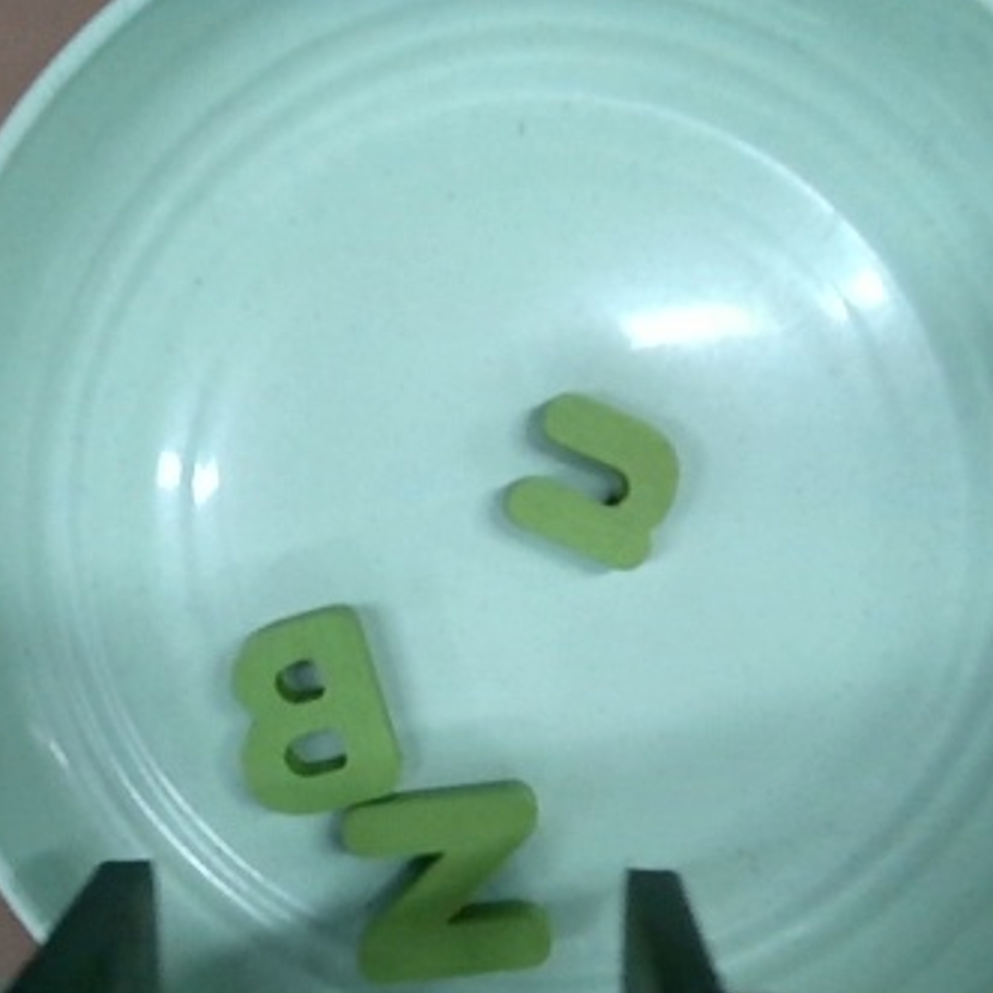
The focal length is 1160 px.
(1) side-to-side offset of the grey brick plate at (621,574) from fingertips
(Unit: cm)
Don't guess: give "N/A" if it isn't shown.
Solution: N/A
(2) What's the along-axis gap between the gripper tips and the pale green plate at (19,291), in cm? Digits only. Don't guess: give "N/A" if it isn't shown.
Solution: 1.6
